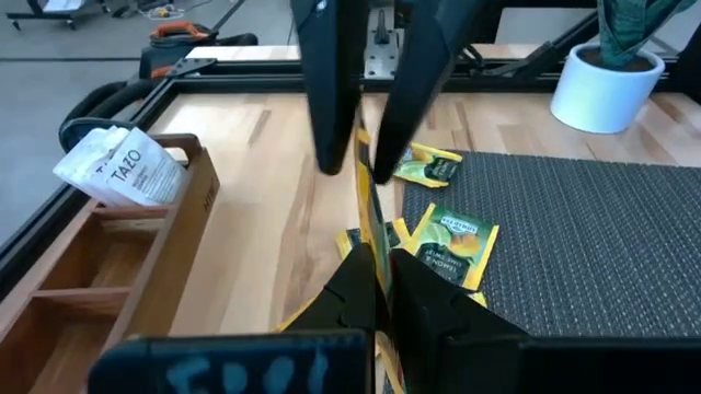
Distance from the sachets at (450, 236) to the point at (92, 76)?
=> approx. 321.7 cm
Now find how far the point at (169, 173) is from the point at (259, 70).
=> approx. 28.8 cm
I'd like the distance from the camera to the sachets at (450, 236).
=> approx. 30.9 cm
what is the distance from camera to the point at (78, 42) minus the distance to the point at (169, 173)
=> approx. 272.6 cm
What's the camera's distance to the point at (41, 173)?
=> approx. 183.8 cm
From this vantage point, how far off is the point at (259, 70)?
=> approx. 55.0 cm
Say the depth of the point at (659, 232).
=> approx. 31.0 cm
